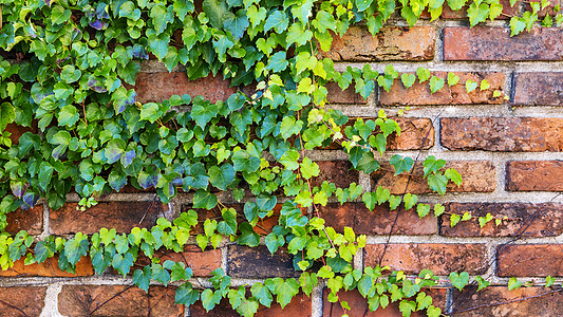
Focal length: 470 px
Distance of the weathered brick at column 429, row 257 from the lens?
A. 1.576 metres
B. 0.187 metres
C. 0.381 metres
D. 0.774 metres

D.

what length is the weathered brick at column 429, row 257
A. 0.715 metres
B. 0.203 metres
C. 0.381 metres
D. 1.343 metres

B.

